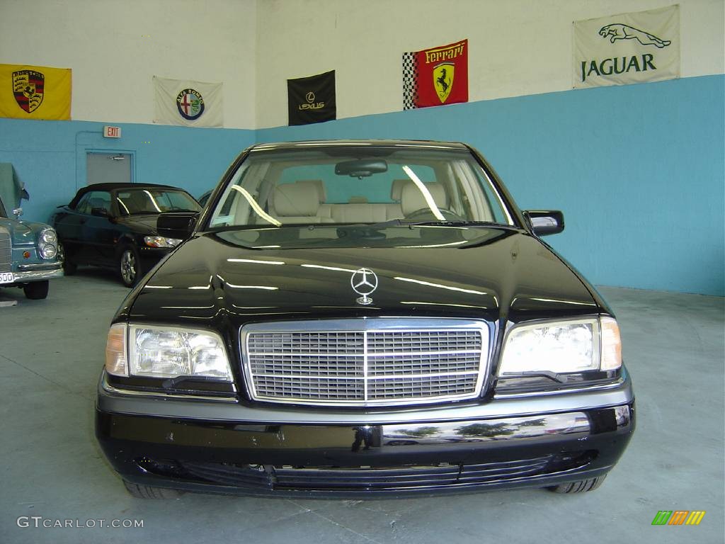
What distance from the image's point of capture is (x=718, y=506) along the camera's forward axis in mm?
2332

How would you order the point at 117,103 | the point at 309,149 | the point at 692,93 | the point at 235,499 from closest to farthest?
the point at 235,499 < the point at 309,149 < the point at 692,93 < the point at 117,103

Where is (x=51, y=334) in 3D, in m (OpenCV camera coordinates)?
(-2.44, 0.49, 5.32)

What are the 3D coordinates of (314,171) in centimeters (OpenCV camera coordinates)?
(-32, -67, 453)

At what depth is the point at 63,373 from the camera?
4.09 meters

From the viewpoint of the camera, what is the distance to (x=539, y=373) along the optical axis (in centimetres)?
182

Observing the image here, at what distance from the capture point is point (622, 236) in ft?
27.0

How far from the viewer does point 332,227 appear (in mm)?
2668

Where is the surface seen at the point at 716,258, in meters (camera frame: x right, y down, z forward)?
(3.87, -0.14, 7.41)

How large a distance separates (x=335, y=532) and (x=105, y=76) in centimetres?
1226

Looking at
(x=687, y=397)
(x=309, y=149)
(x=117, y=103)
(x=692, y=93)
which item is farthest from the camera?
(x=117, y=103)

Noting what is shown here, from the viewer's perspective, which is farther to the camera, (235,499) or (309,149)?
(309,149)

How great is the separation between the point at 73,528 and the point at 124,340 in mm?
754

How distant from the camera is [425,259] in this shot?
7.07ft

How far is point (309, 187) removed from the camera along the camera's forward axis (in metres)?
2.96

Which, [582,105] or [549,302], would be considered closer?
[549,302]

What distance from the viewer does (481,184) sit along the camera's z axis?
9.97ft

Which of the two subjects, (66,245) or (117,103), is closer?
(66,245)

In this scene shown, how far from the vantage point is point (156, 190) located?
9055mm

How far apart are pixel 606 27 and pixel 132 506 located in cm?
782

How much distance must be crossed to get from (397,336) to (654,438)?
180 cm

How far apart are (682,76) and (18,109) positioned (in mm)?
10430

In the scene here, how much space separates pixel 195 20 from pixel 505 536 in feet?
43.6
